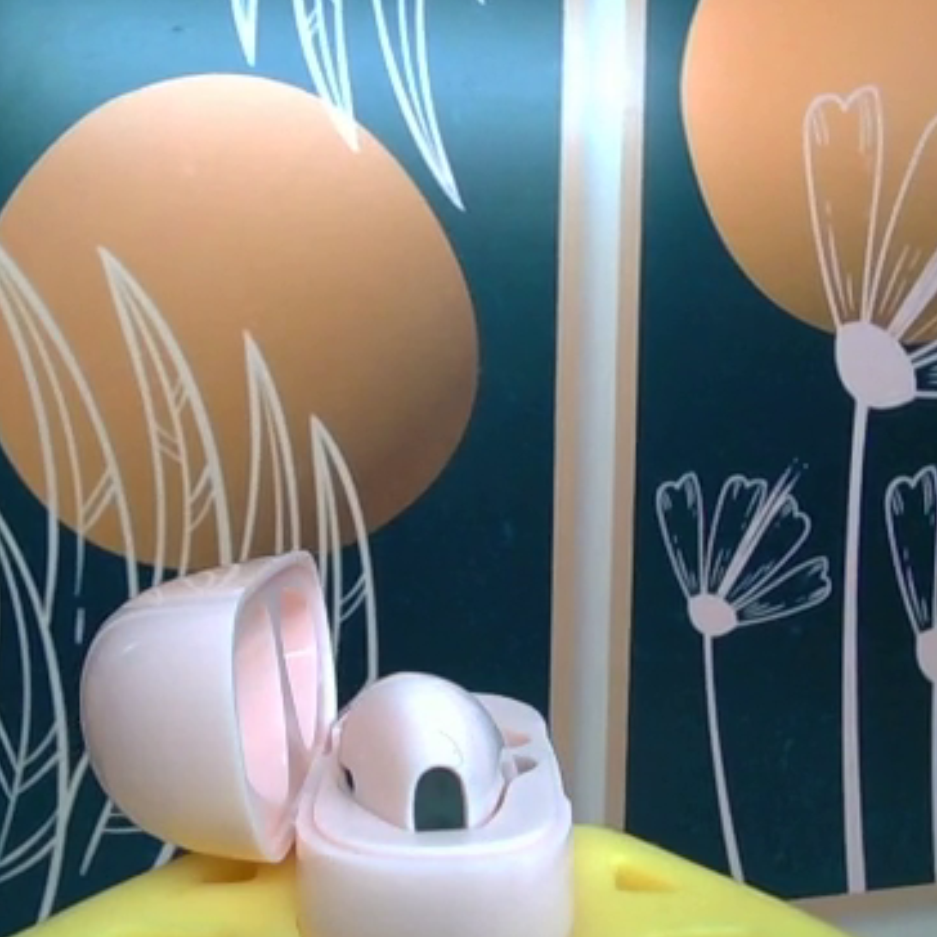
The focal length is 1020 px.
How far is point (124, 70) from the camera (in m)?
0.450
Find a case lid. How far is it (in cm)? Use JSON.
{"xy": [209, 683], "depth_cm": 7.2}
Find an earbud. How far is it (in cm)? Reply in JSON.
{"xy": [420, 747], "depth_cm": 7.0}
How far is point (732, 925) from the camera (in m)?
0.070
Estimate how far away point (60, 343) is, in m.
0.455
